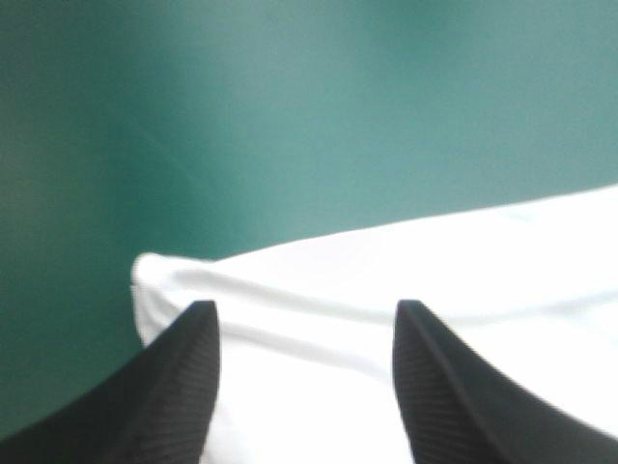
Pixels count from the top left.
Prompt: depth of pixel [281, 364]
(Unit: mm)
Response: 246 mm

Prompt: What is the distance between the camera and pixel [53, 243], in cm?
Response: 26 cm

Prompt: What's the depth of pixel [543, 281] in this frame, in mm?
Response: 264 mm

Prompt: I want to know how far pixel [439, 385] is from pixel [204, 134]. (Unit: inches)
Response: 9 in

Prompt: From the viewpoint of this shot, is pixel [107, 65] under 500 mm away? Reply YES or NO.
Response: YES

